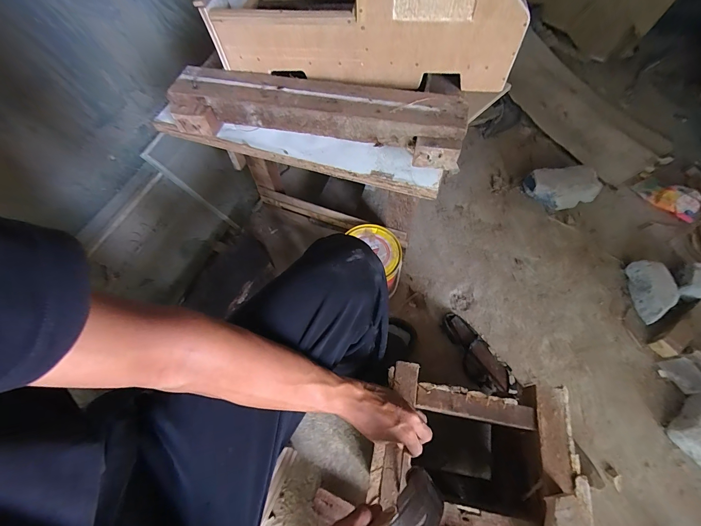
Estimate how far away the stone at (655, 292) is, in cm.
77.7
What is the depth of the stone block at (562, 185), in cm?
92.0
